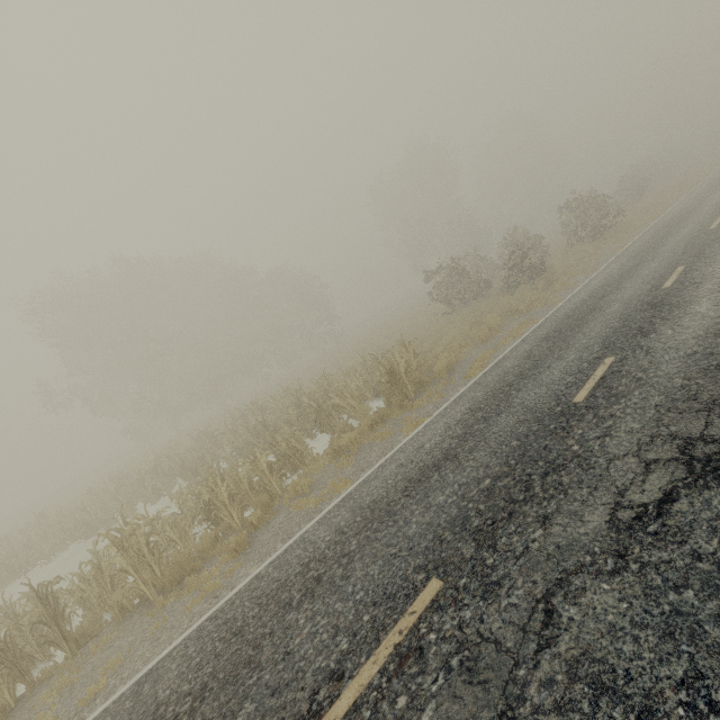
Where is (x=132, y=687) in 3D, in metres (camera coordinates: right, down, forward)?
(-3.35, 4.82, 5.29)

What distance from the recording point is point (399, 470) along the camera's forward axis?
7.38 meters

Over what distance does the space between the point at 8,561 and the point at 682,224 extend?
3313cm

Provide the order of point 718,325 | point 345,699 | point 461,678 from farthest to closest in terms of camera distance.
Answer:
point 718,325
point 345,699
point 461,678

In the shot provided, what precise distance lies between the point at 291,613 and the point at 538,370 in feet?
23.2

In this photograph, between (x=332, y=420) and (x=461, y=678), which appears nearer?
(x=461, y=678)

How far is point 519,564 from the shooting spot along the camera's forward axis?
3953 mm

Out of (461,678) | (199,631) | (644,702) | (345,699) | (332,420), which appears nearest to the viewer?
(644,702)

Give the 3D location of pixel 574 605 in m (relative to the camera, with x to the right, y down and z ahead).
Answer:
(1.96, 2.25, 3.29)

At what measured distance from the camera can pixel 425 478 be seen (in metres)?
6.54

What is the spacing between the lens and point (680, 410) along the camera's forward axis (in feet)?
16.4

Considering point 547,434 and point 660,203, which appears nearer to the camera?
point 547,434

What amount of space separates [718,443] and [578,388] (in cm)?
266

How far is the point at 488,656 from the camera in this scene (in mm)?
3234

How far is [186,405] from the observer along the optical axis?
33.7 m

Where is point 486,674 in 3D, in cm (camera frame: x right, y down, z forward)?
(109, 272, 311)

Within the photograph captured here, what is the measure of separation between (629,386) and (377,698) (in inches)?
230

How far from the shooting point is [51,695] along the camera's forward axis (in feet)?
20.7

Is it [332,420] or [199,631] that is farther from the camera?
[332,420]

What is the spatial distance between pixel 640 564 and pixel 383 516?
11.8ft
